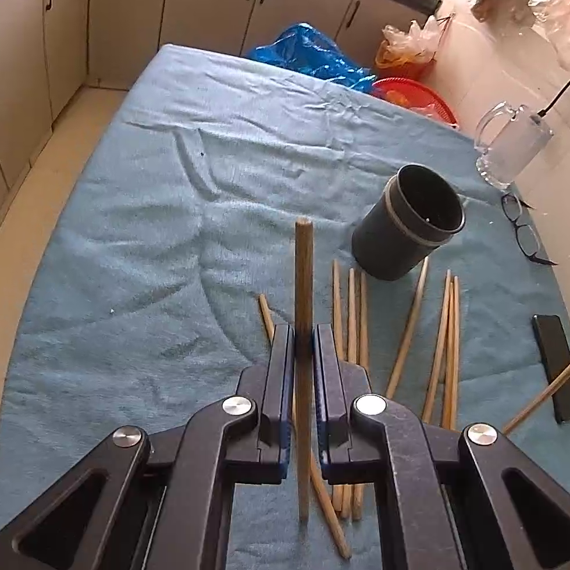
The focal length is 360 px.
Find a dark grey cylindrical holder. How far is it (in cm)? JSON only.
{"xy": [408, 223], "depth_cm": 30.5}
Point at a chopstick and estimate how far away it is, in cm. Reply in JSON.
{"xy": [343, 548], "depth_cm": 19.5}
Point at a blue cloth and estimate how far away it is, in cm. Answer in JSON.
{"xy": [139, 326], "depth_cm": 25.8}
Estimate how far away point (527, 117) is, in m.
0.492
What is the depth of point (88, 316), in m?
0.244
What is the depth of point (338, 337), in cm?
31.1
